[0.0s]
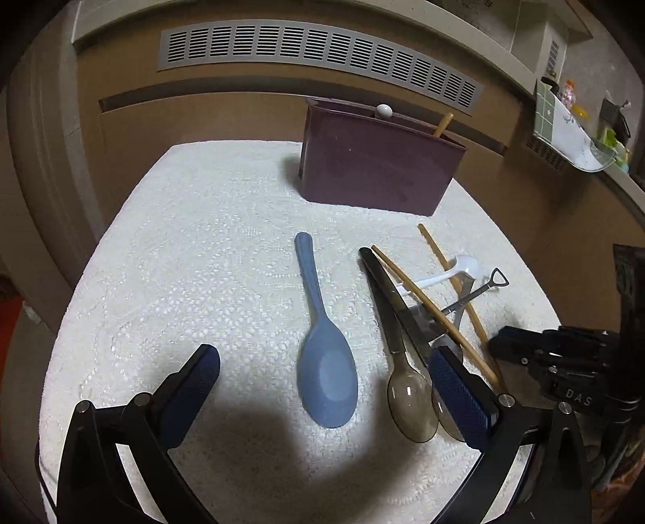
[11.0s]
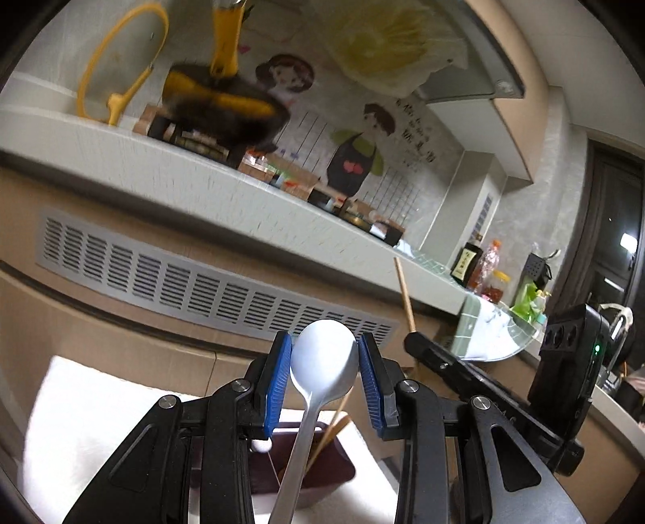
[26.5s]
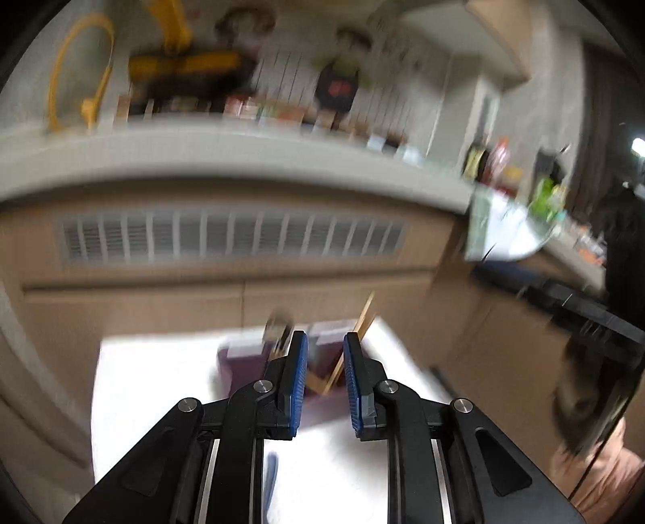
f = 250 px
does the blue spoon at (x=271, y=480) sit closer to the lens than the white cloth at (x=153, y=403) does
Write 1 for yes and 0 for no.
1

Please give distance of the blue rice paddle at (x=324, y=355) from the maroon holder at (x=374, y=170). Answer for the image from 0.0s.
0.197 m

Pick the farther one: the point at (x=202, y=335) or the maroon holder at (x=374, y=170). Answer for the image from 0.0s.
The maroon holder at (x=374, y=170)

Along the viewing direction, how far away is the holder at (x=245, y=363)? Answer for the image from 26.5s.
0.263 m

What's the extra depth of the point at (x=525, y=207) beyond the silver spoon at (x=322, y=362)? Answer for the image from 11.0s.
0.752 m

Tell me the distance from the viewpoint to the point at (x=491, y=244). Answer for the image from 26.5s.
0.502 m

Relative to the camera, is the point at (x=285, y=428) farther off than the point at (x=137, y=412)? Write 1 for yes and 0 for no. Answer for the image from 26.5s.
0

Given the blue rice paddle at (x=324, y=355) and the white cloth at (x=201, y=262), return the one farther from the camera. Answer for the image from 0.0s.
The white cloth

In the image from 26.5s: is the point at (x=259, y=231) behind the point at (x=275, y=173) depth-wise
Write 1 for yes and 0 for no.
1

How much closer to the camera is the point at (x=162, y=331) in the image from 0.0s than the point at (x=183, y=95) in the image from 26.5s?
0.192 m

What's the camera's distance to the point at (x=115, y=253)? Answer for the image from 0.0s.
0.165 m

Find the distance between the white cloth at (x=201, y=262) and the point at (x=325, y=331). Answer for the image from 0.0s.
0.113 m

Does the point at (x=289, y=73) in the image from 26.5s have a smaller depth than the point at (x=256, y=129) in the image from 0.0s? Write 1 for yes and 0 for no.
0

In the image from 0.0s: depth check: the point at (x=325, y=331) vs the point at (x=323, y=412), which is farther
The point at (x=325, y=331)

